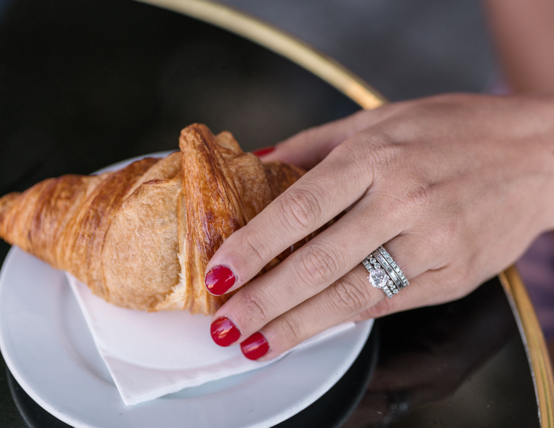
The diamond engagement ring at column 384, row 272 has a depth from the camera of 0.282 m.
